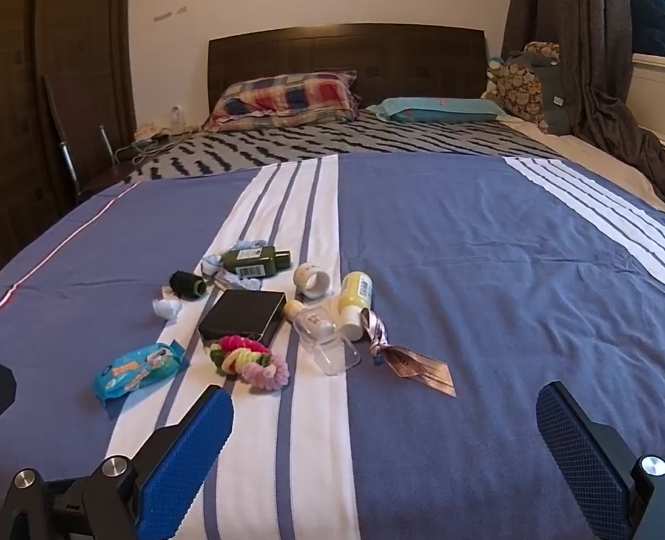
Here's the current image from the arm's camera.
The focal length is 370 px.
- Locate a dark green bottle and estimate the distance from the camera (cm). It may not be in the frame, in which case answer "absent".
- column 256, row 260, 44.0 cm
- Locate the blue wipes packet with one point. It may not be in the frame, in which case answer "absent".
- column 139, row 369
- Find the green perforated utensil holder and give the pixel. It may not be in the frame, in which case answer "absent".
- absent
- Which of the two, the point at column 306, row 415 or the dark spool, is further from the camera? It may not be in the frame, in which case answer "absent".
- The dark spool is more distant.
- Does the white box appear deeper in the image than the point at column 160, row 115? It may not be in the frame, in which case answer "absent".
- absent
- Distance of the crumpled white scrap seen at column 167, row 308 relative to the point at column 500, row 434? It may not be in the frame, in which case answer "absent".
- About 34.4 cm, straight-line.
